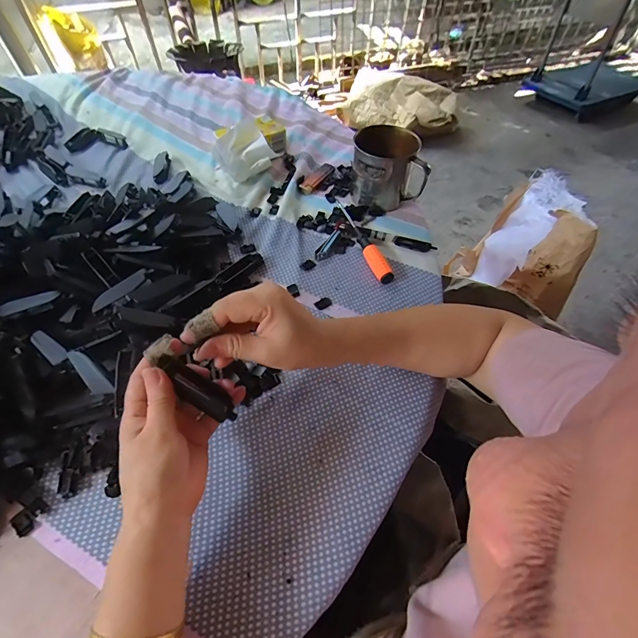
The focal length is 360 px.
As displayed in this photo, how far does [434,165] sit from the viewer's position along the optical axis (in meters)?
2.12

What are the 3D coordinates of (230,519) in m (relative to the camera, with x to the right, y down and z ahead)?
(-0.076, 0.173, 0.310)

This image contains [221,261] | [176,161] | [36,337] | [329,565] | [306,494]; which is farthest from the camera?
[176,161]

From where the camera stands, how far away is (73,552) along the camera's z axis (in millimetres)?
293

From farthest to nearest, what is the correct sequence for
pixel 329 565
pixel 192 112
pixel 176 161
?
pixel 192 112 → pixel 176 161 → pixel 329 565

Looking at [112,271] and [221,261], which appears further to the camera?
[221,261]

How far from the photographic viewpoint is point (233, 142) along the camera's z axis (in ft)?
1.90

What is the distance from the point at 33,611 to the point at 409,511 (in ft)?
1.40

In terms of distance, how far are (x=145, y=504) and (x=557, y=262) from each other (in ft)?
2.92

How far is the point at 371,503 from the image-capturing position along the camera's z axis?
1.051 feet

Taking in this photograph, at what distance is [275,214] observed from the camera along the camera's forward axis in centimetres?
54.3

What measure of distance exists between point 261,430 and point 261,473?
39 mm

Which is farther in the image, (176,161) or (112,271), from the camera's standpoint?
(176,161)

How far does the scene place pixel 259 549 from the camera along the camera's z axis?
298 mm

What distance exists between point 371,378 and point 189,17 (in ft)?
9.02

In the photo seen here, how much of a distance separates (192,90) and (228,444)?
775 mm

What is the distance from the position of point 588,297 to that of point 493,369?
156.4 centimetres

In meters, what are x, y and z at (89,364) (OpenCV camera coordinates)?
(-0.225, 0.044, 0.354)

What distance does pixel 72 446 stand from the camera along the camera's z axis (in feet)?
1.09

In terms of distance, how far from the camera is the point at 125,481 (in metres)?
0.25

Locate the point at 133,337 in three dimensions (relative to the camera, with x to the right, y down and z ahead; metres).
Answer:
(-0.190, 0.019, 0.369)

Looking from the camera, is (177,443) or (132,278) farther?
(132,278)

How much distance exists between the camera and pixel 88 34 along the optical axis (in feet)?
6.11
